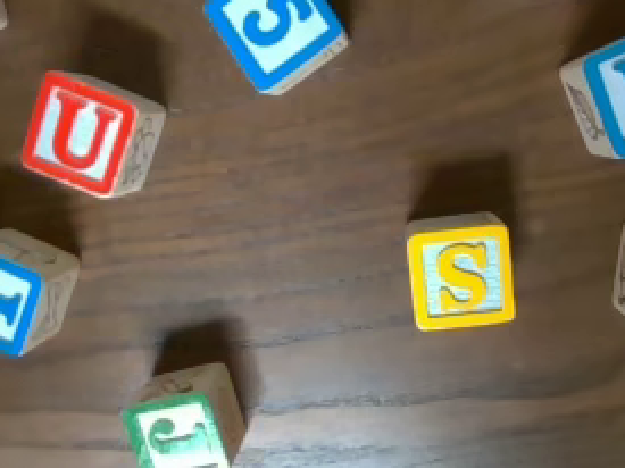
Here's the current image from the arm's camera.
The range from the camera to the red-faced cube at column 96, row 126 is 22.0 cm.
The red-faced cube at column 96, row 126 measures 3.6 cm across.
